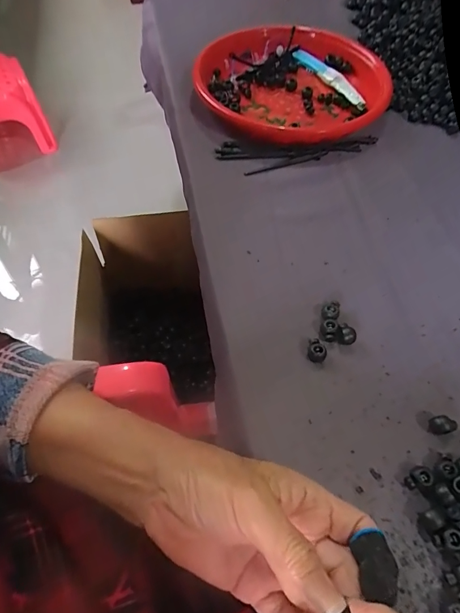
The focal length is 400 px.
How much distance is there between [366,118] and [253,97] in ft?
0.515

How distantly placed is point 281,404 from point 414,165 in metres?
0.364

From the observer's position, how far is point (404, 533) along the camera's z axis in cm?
27.1

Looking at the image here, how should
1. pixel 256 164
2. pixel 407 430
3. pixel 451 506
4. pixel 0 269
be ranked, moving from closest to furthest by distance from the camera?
pixel 451 506 < pixel 407 430 < pixel 256 164 < pixel 0 269

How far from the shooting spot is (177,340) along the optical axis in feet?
2.688

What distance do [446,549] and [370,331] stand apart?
0.551 feet

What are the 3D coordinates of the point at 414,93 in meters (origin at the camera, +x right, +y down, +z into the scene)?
(0.257, -0.297, 0.553)

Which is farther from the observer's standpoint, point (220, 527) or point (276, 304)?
point (276, 304)

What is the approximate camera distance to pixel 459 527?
0.867ft

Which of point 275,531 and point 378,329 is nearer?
point 275,531

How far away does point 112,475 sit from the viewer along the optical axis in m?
0.236

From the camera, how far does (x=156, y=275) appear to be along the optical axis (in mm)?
814

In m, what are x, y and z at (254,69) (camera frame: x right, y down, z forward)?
(0.036, -0.344, 0.578)

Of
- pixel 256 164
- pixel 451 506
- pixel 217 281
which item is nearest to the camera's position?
pixel 451 506

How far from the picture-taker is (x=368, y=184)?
0.472m

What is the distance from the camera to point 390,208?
453 mm

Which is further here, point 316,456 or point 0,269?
point 0,269

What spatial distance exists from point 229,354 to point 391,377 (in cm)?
14.1

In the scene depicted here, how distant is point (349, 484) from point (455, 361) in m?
0.148

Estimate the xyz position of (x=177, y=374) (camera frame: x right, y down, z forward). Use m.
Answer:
(-0.103, 0.133, 0.779)

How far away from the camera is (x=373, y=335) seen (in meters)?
0.354

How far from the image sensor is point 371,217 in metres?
0.442

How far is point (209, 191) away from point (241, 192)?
0.124 ft
